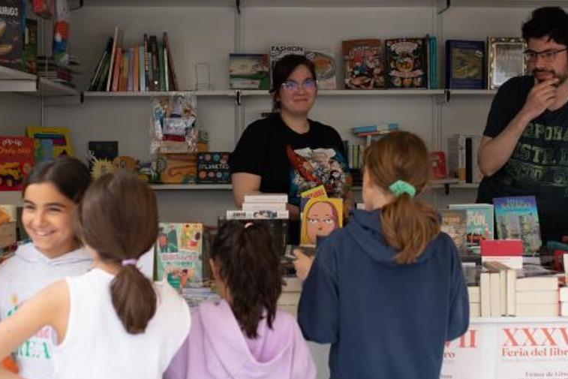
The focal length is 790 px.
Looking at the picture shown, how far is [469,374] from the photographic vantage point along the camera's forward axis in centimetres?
257

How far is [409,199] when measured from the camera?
1.99 meters

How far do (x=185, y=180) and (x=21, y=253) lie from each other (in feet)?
9.33

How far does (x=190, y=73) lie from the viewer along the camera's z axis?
504 cm

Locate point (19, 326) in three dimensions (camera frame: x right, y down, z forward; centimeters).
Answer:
(-53, 28, 160)

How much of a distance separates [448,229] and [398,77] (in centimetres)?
225

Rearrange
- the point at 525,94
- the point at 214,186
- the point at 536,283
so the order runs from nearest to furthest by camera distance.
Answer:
1. the point at 536,283
2. the point at 525,94
3. the point at 214,186

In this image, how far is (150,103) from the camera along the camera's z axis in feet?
16.4

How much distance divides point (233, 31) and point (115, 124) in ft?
3.14

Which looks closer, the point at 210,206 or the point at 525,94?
the point at 525,94

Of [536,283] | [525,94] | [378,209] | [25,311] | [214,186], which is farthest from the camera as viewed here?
[214,186]

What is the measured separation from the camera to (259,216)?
2708 millimetres

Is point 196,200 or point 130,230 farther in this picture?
point 196,200

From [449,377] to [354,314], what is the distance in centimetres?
68

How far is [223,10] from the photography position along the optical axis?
5.01 m

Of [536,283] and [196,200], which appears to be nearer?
[536,283]

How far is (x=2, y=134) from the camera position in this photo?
4124 millimetres

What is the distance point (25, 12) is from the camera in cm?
357

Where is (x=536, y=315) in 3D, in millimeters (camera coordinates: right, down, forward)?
(817, 408, 2566)

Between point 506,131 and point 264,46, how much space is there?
2.20m

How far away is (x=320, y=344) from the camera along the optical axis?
2.30 m

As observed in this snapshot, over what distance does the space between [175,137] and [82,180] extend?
2.82 metres

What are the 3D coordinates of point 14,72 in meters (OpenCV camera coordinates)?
(-1.14, -0.49, 3.34)
